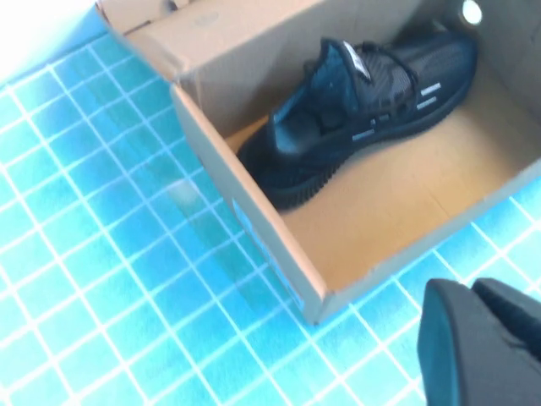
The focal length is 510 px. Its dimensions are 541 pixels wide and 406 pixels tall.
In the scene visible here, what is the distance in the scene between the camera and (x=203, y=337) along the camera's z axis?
461 millimetres

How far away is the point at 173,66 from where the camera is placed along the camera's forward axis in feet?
1.368

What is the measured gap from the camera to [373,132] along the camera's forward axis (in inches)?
18.43

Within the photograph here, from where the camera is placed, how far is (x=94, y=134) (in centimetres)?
54.5

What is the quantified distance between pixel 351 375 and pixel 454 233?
15.8 cm

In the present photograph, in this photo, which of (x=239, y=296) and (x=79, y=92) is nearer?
(x=239, y=296)

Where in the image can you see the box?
(254,229)

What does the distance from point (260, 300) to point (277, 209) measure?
90 mm

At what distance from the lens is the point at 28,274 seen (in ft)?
1.613

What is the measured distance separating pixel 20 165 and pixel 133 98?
0.447 ft

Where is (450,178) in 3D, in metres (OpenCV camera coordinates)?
(0.179, -0.030, 0.502)

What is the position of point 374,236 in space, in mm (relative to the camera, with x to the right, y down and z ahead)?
(102, 25, 484)

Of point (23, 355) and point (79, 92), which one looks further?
point (79, 92)

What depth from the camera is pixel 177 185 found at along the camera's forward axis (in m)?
0.518

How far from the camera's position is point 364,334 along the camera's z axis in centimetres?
45.6

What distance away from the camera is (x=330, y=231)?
19.18 inches

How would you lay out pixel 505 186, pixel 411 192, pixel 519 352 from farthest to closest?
pixel 411 192
pixel 505 186
pixel 519 352
